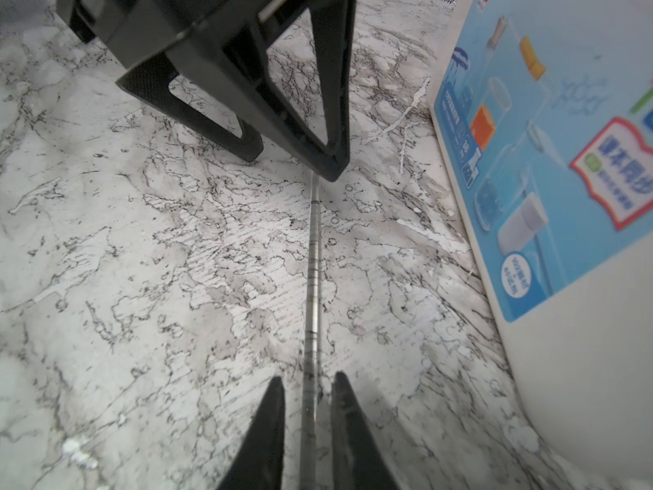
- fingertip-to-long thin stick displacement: 0 cm right, 3 cm down, 1 cm back.
